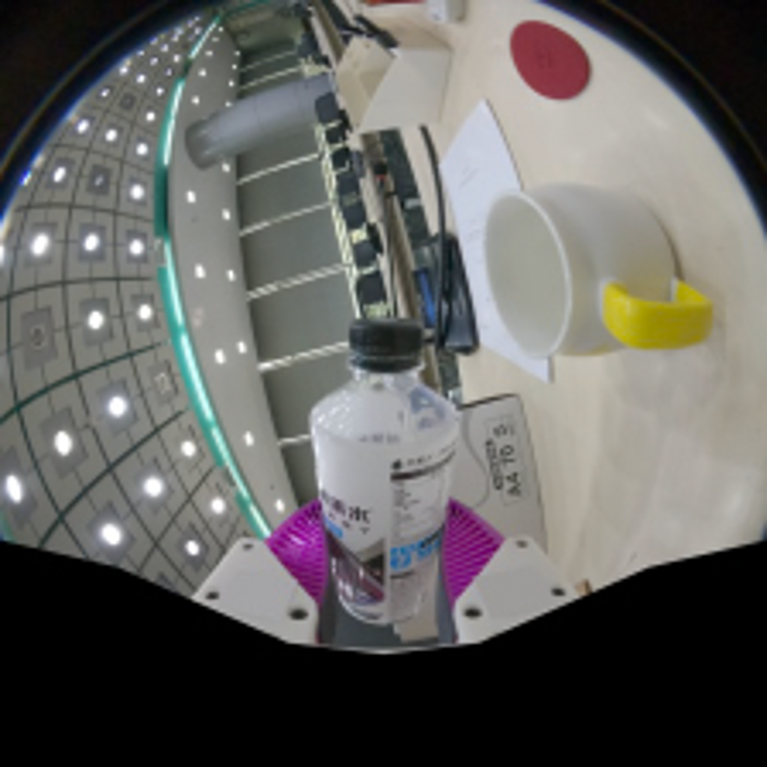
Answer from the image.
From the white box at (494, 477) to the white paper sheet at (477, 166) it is 37 cm.
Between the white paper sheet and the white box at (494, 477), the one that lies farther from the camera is the white box.
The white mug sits 8 cm from the camera.
